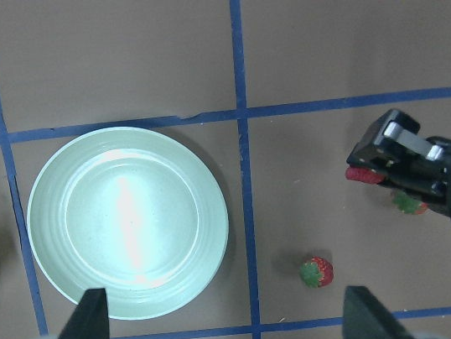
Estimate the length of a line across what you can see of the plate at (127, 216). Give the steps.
True size ≈ 19.8 cm
Edge pixels: (33, 186), (222, 258)
Size in the image = √((222 − 33)² + (258 − 186)²) = 202 px
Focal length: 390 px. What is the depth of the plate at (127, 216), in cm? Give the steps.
Distance = focal length × true size ÷ size in the image = 390 × 19.8 ÷ 202 = 38.2 cm
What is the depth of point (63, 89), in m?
0.382
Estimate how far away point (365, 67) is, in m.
0.374
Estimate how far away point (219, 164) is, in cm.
39.8
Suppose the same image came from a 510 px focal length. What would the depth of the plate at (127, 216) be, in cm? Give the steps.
Distance = focal length × true size ÷ size in the image = 510 × 19.8 ÷ 202 = 50.0 cm
